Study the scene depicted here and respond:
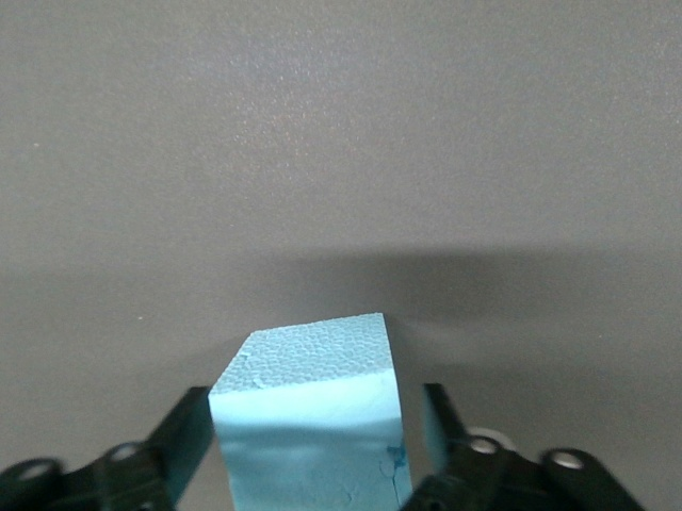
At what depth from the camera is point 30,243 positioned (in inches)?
7.27

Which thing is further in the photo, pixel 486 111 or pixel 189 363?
pixel 189 363

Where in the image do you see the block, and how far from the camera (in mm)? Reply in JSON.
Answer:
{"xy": [310, 415], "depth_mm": 119}

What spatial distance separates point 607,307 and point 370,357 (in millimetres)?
115

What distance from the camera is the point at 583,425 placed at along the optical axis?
18.5cm

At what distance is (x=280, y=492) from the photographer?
12.4cm

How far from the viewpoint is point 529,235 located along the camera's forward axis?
0.17 meters

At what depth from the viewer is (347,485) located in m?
0.12

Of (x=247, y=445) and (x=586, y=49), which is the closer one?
(x=247, y=445)

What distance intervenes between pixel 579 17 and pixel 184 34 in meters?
0.16

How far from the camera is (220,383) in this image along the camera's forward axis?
12.5 centimetres

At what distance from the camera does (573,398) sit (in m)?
0.18

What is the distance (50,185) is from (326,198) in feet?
0.40

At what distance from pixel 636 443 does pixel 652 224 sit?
9.9 centimetres

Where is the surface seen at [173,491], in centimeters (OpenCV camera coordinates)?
(-5.0, 6.7, 11.9)

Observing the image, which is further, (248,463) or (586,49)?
(586,49)

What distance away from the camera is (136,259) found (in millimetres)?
183

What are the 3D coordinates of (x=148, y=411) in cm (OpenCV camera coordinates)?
(-9.3, 7.2, 19.4)
